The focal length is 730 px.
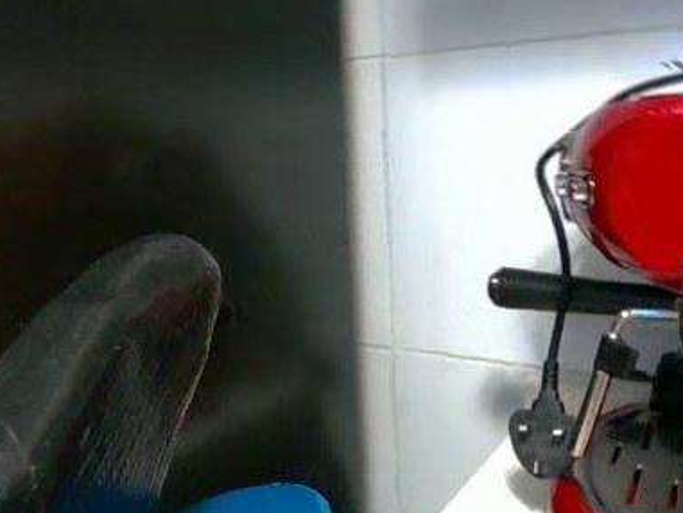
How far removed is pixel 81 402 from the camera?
0.065 m

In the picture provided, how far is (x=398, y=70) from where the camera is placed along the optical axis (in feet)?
2.089

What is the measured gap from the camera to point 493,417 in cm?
64.6

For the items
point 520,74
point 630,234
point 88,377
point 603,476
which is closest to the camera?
point 88,377

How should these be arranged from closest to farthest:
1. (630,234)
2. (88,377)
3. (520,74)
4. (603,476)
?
(88,377)
(630,234)
(603,476)
(520,74)

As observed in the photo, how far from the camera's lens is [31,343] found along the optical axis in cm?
7.1

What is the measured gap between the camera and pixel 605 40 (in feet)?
1.763

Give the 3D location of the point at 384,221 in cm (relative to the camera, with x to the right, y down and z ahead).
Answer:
(4.2, -3.3, 67.2)

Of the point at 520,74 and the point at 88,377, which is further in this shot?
the point at 520,74

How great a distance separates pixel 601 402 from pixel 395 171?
1.058 ft

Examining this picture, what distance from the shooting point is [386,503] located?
2.338 ft

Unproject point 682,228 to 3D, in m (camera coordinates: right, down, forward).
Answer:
(0.164, -0.013, 0.335)

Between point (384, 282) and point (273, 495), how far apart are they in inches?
23.37

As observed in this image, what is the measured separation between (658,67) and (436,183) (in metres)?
0.209

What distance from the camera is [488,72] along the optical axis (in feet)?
1.941

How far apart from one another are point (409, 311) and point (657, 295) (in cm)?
28.5

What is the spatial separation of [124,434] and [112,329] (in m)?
0.010

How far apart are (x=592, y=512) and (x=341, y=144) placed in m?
0.343

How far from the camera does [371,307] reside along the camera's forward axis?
26.37 inches

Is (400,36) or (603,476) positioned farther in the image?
(400,36)

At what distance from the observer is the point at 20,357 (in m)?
0.069

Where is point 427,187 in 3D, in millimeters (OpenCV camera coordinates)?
(79, -63, 643)
